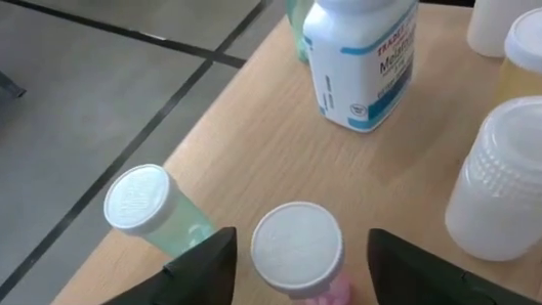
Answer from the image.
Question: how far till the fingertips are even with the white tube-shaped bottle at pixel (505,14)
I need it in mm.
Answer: 90 millimeters

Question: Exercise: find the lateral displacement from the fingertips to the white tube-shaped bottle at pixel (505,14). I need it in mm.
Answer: Right 104 millimeters

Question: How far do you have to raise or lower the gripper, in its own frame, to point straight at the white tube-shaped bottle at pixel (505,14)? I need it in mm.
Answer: Up 81 millimeters

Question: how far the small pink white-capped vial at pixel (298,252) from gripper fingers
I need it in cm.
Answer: 2 centimeters

